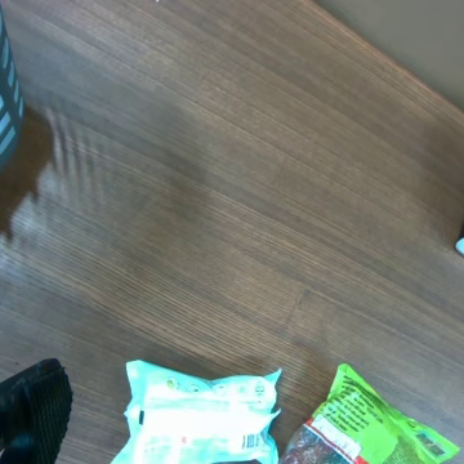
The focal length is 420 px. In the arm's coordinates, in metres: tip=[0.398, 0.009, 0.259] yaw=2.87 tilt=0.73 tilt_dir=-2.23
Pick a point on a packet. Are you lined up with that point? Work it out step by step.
Packet: at (199, 419)
Where the gripper would land if lowered straight down: (173, 336)
Gap right in the image ≈ 0.019 m
Gap up in the image ≈ -0.060 m
Image right, in the arm's axes = (cos(yaw), sin(yaw)) = (cos(2.87), sin(2.87)) = (-0.963, 0.268)
Image up, in the arm's axes = (-sin(yaw), cos(yaw)) = (-0.268, -0.963)
Move = gap right * image right + gap up * image up = 0.019 * (-0.963, 0.268) + (-0.060) * (-0.268, -0.963) = (-0.002, 0.063) m
Goal = tip + move = (0.398, 0.009) + (-0.002, 0.063) = (0.396, 0.072) m
Length of the move = sqrt((-0.002)^2 + 0.063^2) = 0.063 m
Lined up (within 0.02 m)? 0.063 >= 0.02, so no
